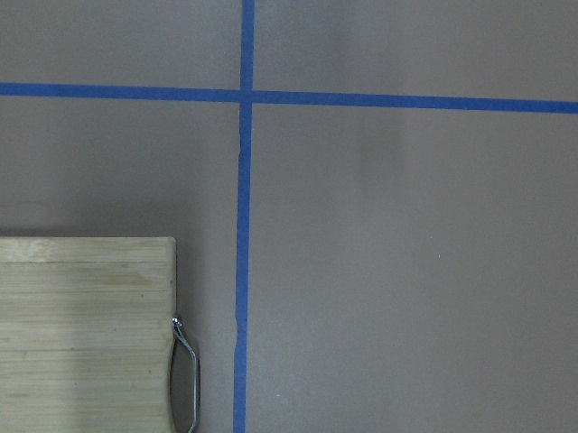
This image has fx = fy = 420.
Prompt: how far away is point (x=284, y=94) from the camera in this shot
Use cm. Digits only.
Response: 34.4

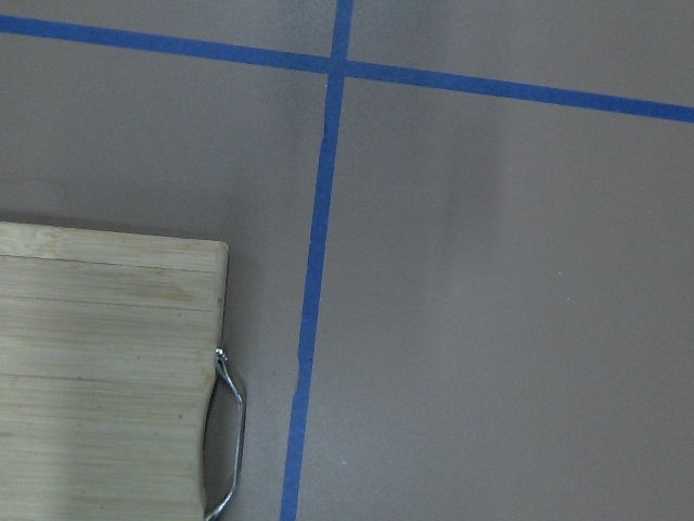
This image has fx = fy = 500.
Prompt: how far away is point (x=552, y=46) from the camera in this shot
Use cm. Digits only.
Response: 32.3

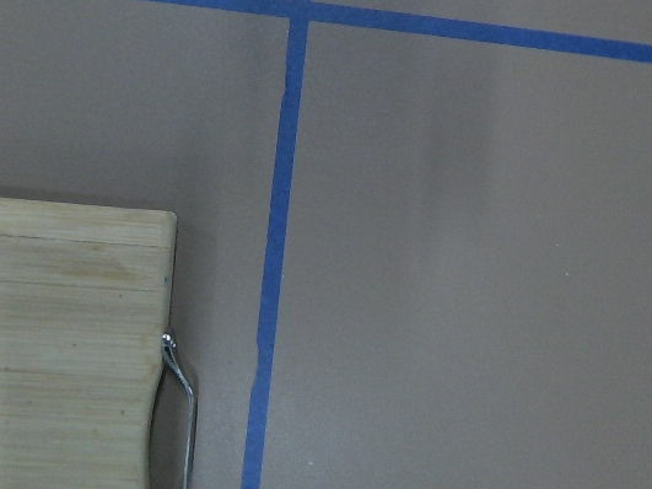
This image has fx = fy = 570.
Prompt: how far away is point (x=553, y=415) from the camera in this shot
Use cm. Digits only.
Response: 32.8

